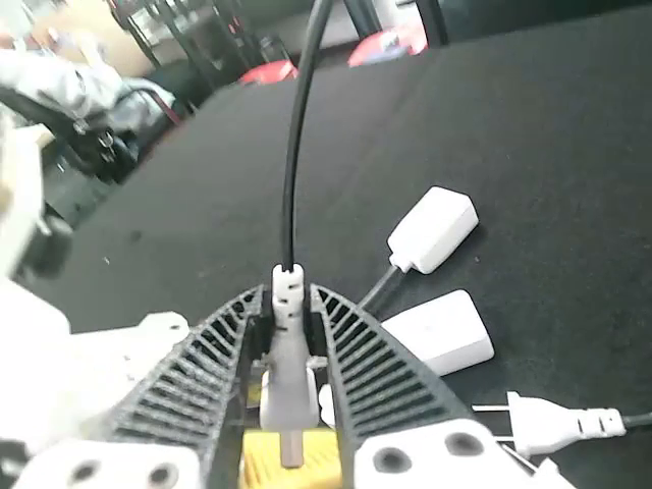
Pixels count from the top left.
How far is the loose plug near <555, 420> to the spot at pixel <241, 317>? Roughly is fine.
0.13 m
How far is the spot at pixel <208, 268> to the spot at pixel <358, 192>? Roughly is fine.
0.14 m
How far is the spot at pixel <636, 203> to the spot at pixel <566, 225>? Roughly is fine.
0.03 m
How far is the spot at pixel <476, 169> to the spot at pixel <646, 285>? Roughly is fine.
0.14 m
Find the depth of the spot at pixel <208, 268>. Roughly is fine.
0.39 m
